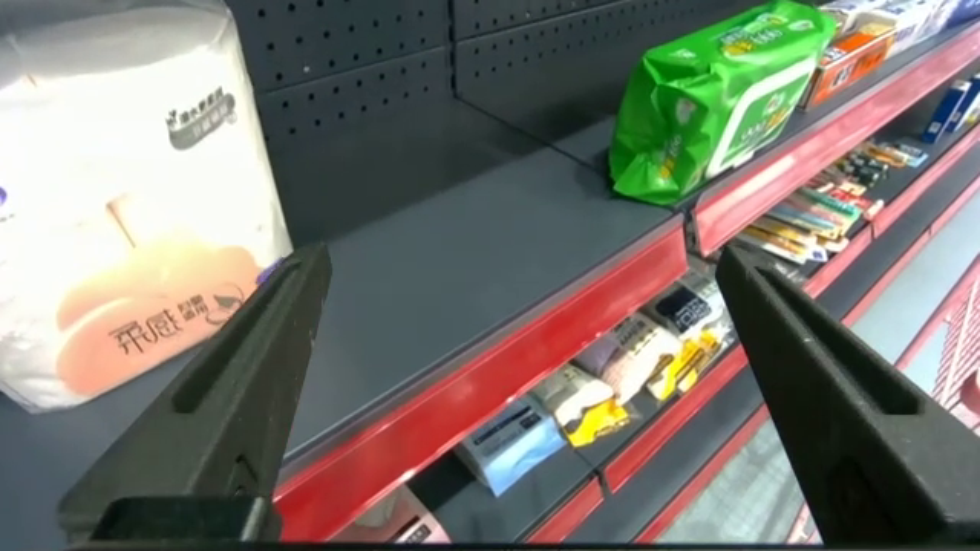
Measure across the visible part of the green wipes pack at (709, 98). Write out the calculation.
Actual size ≈ 20.6 cm
Edges: (610, 156), (834, 26)
Size in pixels = sqrt((834 - 610)^2 + (156 - 26)^2) = 259 px
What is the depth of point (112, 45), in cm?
21.3
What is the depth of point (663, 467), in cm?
107.3
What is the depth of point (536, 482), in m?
0.668
